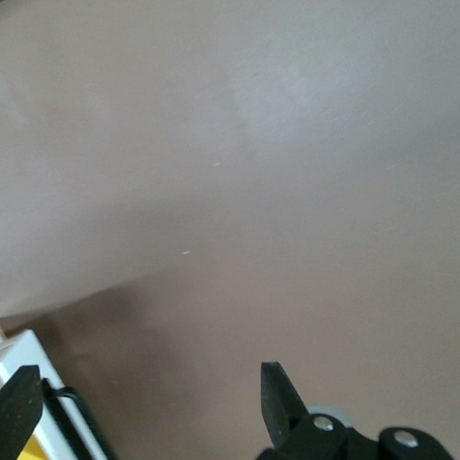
Query: Identify whether the drawer at (10, 362) is left or right of the gripper in the image. Return JSON.
Result: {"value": "left"}
Query: Moving forward 400mm along where it's aimed, does the hand stay short of the drawer at (10, 362)? Return JSON.
Result: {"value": false}
